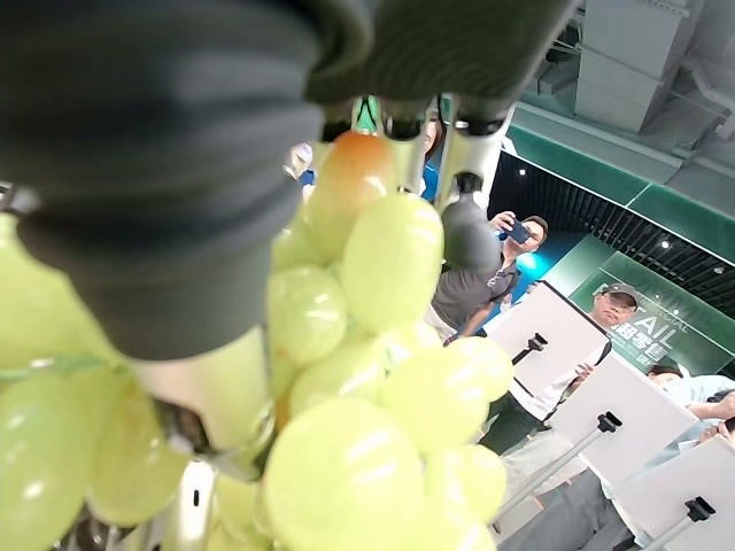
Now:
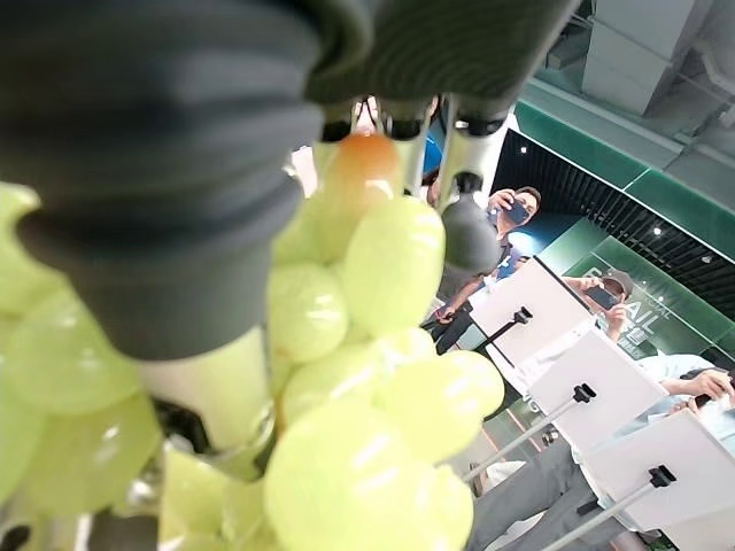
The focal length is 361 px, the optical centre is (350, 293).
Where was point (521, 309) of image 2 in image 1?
[535, 335]
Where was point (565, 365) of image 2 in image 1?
[586, 392]
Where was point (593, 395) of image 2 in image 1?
[618, 424]
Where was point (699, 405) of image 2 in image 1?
[731, 429]
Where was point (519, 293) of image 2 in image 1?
[532, 319]
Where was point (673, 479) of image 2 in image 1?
[712, 511]
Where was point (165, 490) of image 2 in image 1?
out of view
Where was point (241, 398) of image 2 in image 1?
on the gripper
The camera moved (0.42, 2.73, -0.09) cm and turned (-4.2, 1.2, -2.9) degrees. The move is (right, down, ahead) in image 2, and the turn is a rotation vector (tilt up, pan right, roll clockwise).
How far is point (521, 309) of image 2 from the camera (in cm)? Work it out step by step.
In image 1: (535, 335)
Lens distortion: small
With the camera's turn undone = (535, 335) rotated by (4.2, -1.2, 2.9) degrees = (523, 317)
Disparity in y = 317 − 309 = 8 px, too small to triangulate
Depth ≈ 119.7 cm
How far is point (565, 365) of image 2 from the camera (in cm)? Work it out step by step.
In image 1: (586, 392)
Lens distortion: small
With the camera's turn undone = (586, 392) rotated by (4.2, -1.2, 2.9) degrees = (567, 374)
Disparity in y = 374 − 365 = 9 px, too small to triangulate
Depth ≈ 99.3 cm
